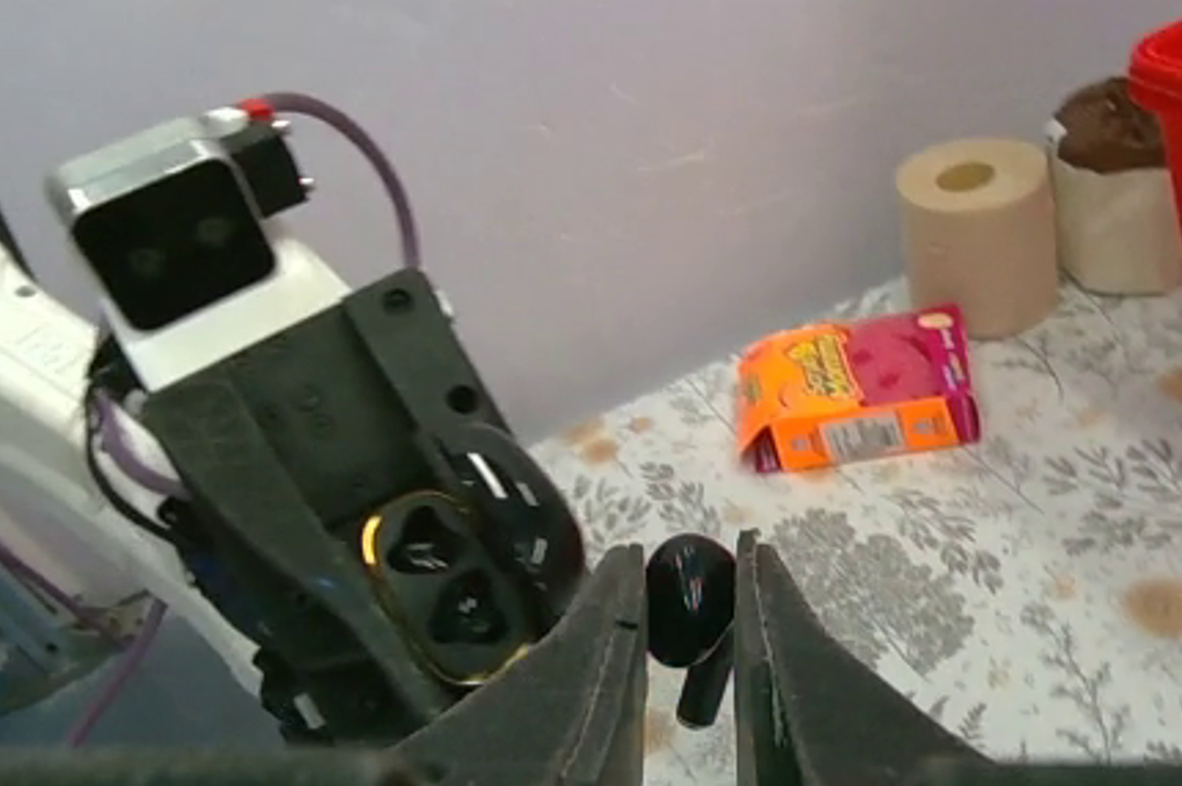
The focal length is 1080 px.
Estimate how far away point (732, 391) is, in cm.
81.4
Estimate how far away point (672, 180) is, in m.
0.816
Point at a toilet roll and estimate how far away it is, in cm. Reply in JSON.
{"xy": [974, 196], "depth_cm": 72.5}
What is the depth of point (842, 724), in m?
0.085
